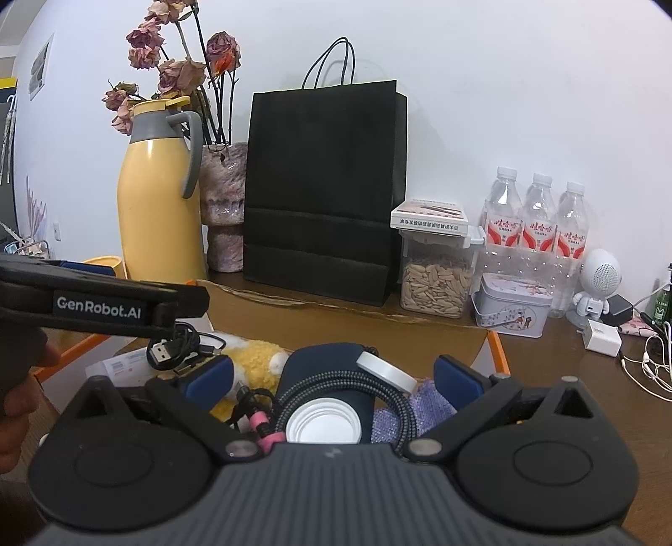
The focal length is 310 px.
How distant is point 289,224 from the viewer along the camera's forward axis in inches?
19.16

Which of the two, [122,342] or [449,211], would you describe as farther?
[449,211]

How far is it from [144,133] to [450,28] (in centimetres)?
52.4

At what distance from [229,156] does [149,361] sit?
1.293ft

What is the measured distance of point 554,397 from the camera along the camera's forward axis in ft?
0.222

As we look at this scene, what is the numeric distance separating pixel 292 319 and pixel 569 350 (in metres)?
0.376

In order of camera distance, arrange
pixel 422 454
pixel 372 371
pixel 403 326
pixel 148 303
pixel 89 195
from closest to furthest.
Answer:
pixel 422 454 → pixel 148 303 → pixel 372 371 → pixel 403 326 → pixel 89 195

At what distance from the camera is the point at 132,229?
388 mm

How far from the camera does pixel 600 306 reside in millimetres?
388

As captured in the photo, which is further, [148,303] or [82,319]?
[148,303]

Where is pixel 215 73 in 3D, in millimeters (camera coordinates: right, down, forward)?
(-158, -271, 324)

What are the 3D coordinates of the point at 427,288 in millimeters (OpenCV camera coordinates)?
(129, 11, 430)

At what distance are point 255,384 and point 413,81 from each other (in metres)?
0.508

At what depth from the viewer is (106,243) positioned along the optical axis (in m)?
0.902

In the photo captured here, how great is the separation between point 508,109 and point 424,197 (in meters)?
0.218

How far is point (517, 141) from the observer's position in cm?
41.4

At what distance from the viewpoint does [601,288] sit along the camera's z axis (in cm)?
37.1

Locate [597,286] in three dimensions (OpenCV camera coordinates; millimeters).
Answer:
(422, 10, 374)

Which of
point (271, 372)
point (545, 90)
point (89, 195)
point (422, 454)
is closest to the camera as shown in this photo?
point (422, 454)

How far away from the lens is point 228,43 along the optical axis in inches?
13.69

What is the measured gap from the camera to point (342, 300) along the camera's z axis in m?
0.481

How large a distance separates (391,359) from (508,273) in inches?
10.80

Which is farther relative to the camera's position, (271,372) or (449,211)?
(449,211)
